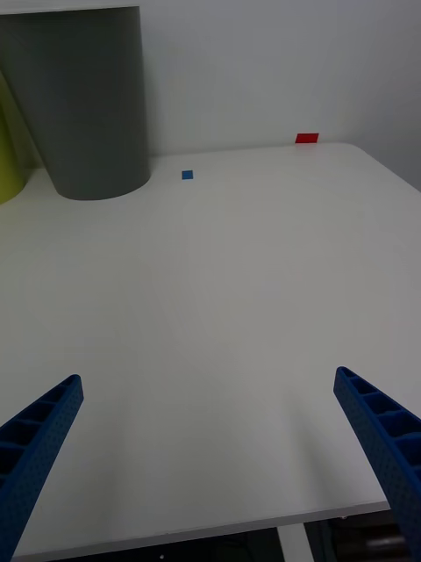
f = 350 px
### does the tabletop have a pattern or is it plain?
it's plain white with no obvious pattern.

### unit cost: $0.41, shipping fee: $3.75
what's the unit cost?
$0.41

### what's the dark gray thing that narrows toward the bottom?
it looks like a bin or bucket.

### Camera-to-point x=311, y=356 range? Answer in centimeters. Round it. Answer in a sentence.
It's about 27 centimeters away.

### Work out how far point x=117, y=291 is from point x=311, y=356. Answer in centimeters. Round it. Answer in a sentence.
The distance is about 19 centimeters.

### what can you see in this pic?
a white table, bins, gripper fingers, small colored squares

